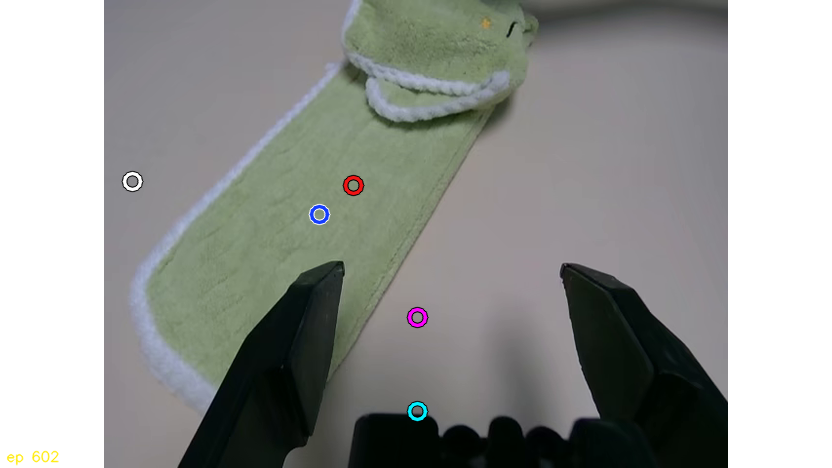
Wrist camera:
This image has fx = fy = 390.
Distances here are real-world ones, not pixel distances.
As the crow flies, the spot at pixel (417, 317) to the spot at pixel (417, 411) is 4.2 centimetres.
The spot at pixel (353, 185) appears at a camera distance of 22.4 centimetres.
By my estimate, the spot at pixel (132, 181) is 26.1 centimetres from the camera.
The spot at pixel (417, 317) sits 18.3 centimetres from the camera.
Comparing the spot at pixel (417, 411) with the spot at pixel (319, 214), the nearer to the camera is the spot at pixel (417, 411).
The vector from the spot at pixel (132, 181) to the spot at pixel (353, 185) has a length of 16.3 centimetres.
